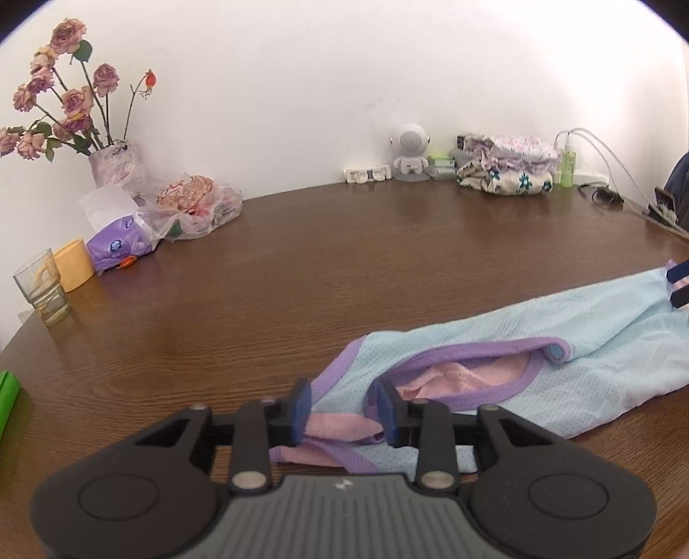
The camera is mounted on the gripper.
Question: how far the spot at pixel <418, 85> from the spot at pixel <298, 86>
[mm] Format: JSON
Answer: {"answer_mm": 272}

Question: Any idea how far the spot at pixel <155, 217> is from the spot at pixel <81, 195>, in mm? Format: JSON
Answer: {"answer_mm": 397}

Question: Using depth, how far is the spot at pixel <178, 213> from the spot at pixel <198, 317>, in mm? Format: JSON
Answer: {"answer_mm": 303}

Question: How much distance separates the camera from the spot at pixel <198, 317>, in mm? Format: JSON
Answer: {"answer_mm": 317}

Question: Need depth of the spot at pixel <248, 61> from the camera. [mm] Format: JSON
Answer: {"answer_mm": 530}

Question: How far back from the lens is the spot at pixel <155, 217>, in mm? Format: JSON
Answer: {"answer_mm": 485}

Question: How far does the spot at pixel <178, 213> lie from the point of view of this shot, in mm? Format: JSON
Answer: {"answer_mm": 509}

